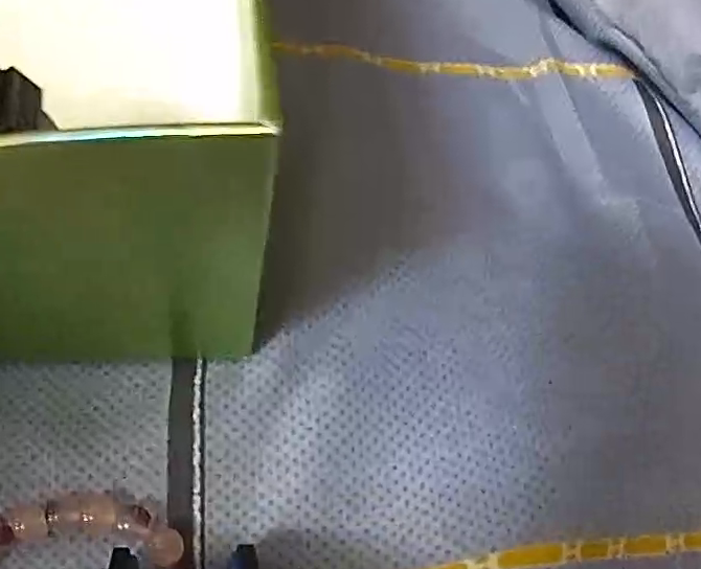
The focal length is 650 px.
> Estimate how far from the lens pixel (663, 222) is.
189 millimetres
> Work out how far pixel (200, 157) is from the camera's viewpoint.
87 millimetres
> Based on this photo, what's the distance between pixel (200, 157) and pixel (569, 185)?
137 millimetres
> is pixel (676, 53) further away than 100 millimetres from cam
Yes
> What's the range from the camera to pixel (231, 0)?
206 millimetres
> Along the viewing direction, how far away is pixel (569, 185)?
190 millimetres
